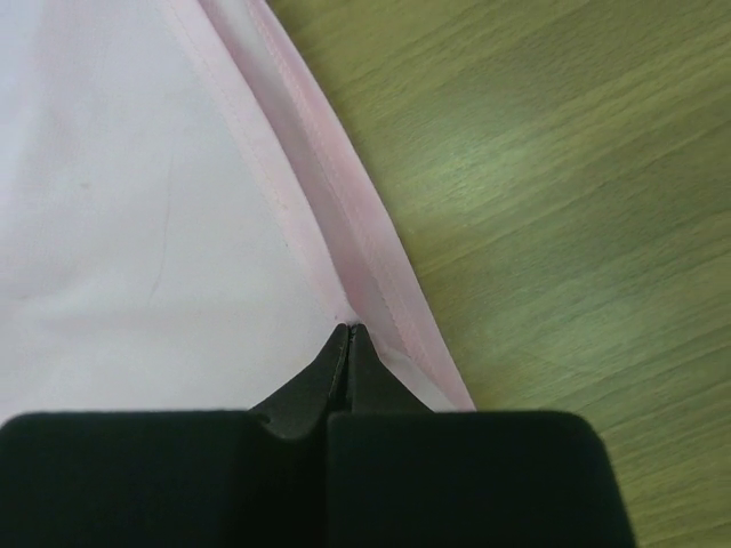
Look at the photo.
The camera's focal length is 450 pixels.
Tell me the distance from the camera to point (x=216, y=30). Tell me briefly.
186 millimeters, roughly.
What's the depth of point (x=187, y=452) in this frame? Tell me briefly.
Close to 32 millimeters.
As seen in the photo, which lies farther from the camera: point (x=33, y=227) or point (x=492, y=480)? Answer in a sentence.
That would be point (x=33, y=227).
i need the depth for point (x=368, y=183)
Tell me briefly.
188 millimeters.
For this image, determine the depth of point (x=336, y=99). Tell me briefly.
Roughly 189 millimeters.
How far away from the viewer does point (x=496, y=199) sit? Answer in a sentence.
Point (x=496, y=199) sits about 185 millimeters away.
